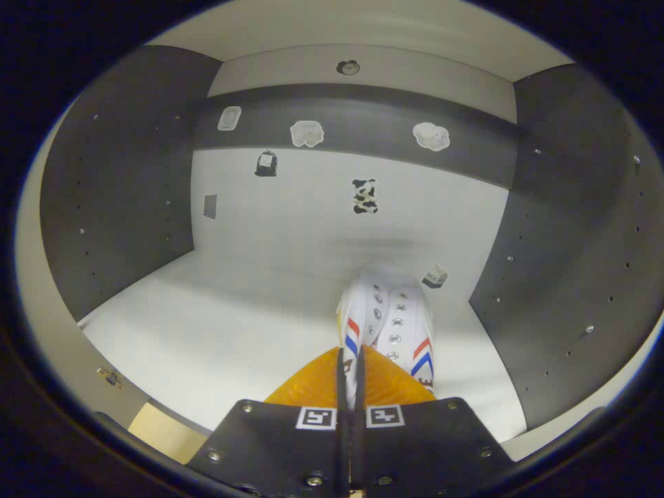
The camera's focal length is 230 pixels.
**Question:** Checking: how far is the bottom shelf at (236, 332) from the spot at pixel (481, 335) (millimeters)? Roughly is fine.
**Answer:** Looks like 286 millimeters.

**Question:** depth of the spot at pixel (481, 335)
Measure in millimeters. Roughly is fine.
**Answer:** It's 213 millimeters away.

**Question:** Quick sanity check: the bottom shelf at (236, 332) more than 150 millimeters out from the camera?
**Answer:** yes

**Question:** Estimate the camera's range to the spot at pixel (431, 255). Measure in millimeters. Roughly is fine.
**Answer:** 286 millimeters or so.

